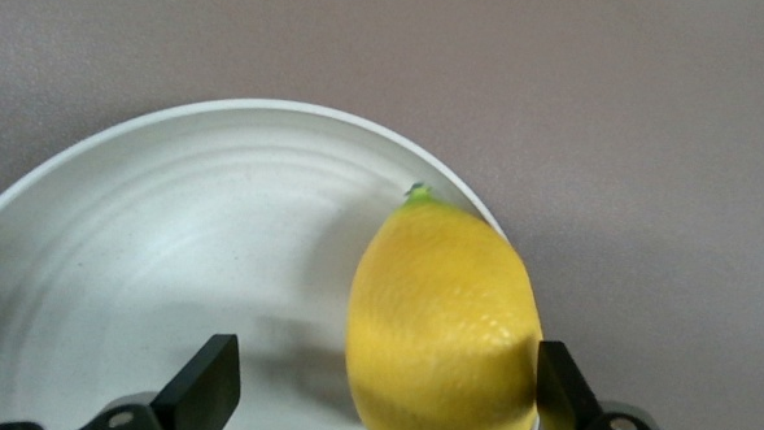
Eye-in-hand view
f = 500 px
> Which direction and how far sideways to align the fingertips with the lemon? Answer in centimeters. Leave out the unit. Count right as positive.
1.6
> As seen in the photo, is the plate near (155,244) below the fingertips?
no
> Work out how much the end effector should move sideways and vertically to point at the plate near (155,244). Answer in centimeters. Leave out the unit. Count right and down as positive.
[-7.5, -3.9]
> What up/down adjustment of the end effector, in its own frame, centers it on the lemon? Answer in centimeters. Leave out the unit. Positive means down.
-2.1
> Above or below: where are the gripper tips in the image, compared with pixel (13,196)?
below
